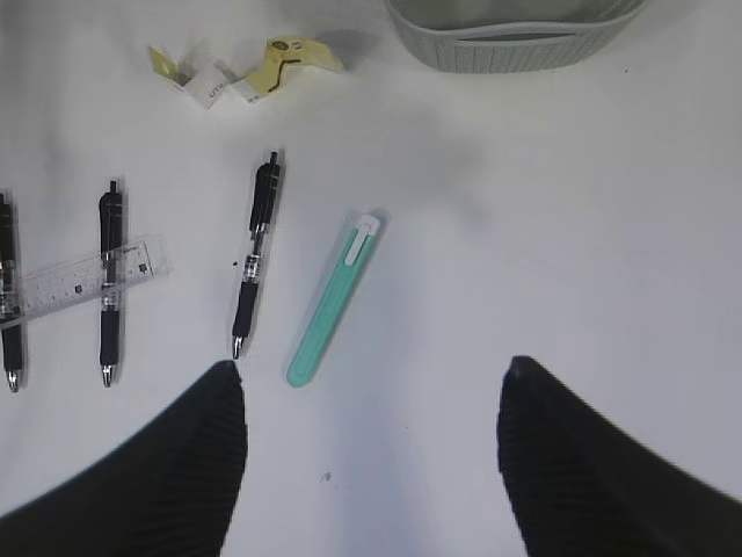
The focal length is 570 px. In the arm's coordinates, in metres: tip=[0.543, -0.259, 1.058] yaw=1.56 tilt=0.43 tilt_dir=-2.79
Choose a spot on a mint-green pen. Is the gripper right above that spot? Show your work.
Mint-green pen: pixel (359, 246)
Spot straight below the gripper: (423, 284)
Error right in the image ~ -0.042 m
Error up in the image ~ 0.027 m
Image right, in the arm's axes = (cos(yaw), sin(yaw)) = (cos(1.56), sin(1.56)) = (0.011, 1.000)
Image up, in the arm's axes = (-sin(yaw), cos(yaw)) = (-1.000, 0.011)
Move = error right * image right + error up * image up = -0.042 * (0.011, 1.000) + 0.027 * (-1.000, 0.011) = (-0.027, -0.042) m
New position = tip + move = (0.543, -0.259) + (-0.027, -0.042) = (0.516, -0.301) m
Length of the move = sqrt((-0.027)**2 + (-0.042)**2) = 0.050 m
Lined up (within 0.02 m)? 0.050 >= 0.02, so no
